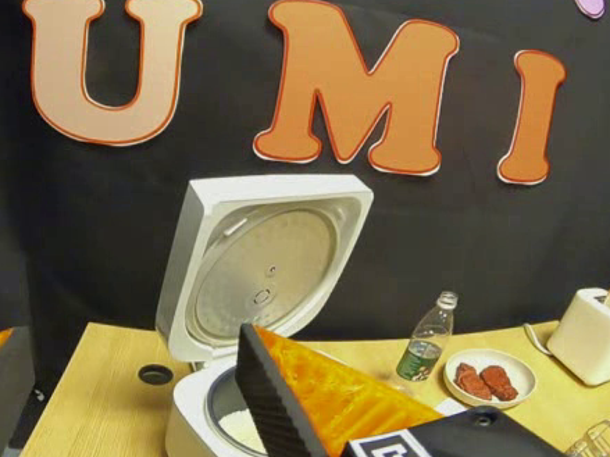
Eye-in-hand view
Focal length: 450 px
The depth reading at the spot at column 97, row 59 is 66.0 cm.
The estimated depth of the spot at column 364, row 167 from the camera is 81.0 cm.
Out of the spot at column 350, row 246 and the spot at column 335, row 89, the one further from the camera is the spot at column 335, row 89.
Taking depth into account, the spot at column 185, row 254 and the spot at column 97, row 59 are 51.7 cm apart.
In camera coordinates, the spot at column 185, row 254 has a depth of 39.1 cm.
